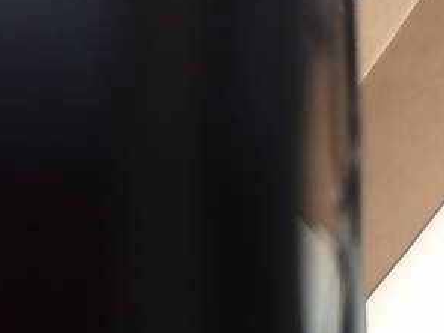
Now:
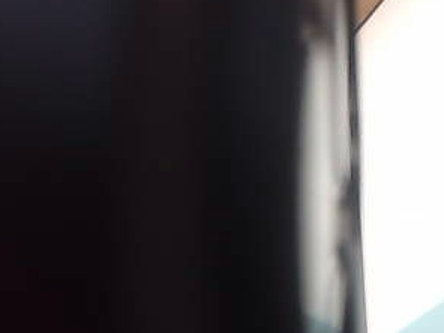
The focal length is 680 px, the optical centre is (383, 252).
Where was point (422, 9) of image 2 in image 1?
out of view
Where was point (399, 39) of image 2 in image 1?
out of view
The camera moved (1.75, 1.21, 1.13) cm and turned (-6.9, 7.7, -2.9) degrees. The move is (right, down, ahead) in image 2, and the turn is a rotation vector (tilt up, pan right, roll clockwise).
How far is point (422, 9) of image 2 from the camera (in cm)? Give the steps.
Same point in image 1: out of view, so can't triangulate
Depth by eye ≈ 25.4 cm
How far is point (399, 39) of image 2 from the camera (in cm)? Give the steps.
Same point in image 1: out of view, so can't triangulate
Depth by eye ≈ 25.7 cm
